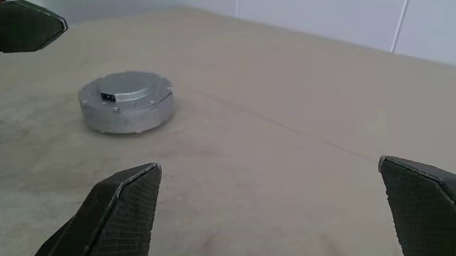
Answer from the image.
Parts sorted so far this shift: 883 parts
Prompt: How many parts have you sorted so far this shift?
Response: 883 parts

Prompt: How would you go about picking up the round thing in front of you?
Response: Grip it firmly by its sides

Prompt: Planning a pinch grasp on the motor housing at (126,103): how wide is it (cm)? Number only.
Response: 8.5

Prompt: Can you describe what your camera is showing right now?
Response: A round, silvery metal object sits on a plain beige surface in front of a pale wall, with dark gripper fingers at the edges of the view.

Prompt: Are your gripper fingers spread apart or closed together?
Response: Spread apart

